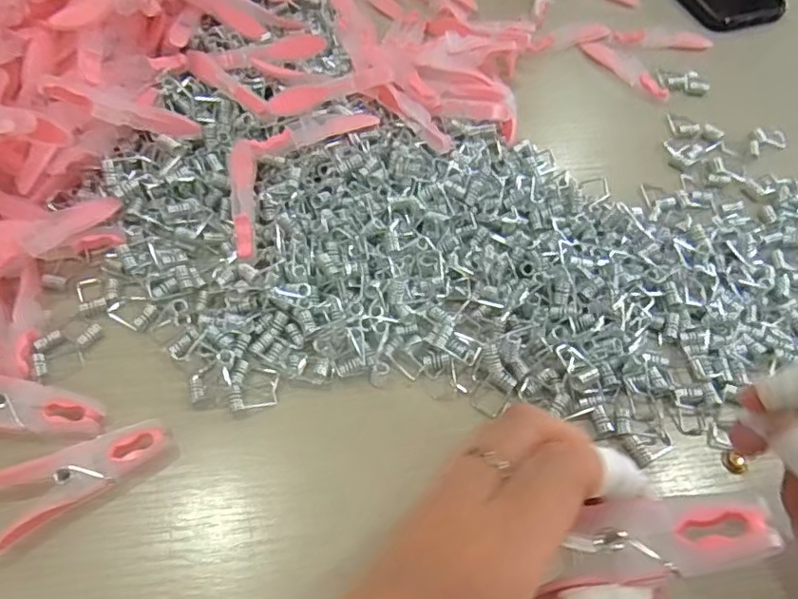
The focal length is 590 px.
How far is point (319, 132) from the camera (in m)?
0.33
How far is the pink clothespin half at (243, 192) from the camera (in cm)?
32.2
